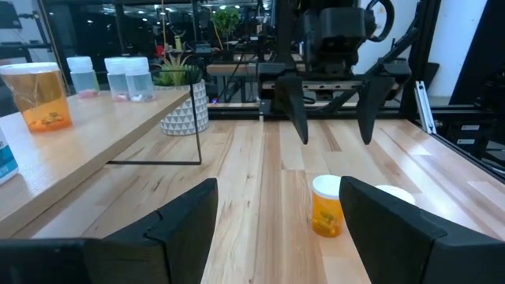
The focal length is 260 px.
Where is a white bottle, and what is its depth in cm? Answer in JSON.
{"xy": [139, 79], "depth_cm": 36.6}
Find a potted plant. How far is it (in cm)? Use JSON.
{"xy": [183, 75], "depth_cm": 61.4}
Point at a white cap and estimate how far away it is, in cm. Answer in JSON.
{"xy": [325, 182], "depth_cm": 31.0}
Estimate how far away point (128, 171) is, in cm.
48.4
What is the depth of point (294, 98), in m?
0.296
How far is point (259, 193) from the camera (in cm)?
41.0
